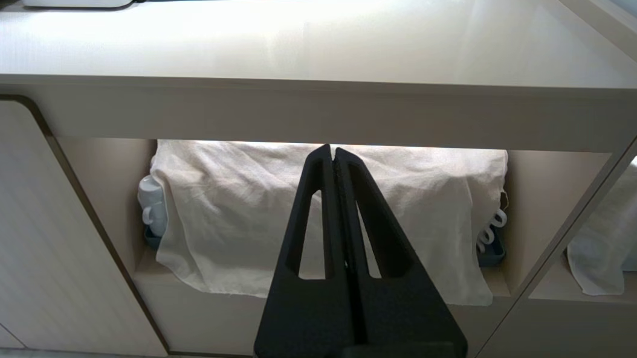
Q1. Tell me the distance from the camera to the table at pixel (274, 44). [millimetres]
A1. 552

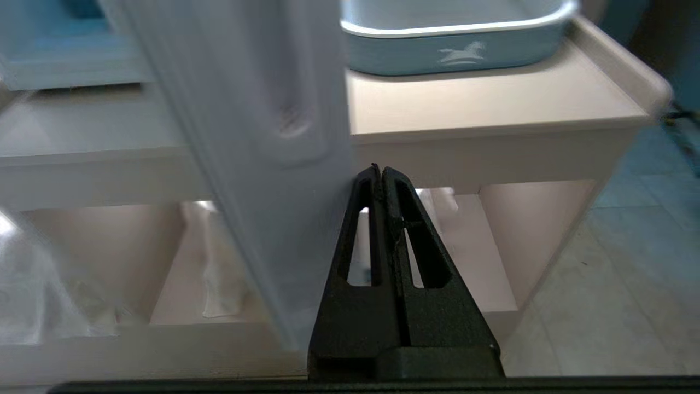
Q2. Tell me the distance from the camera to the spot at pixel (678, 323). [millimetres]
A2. 1127

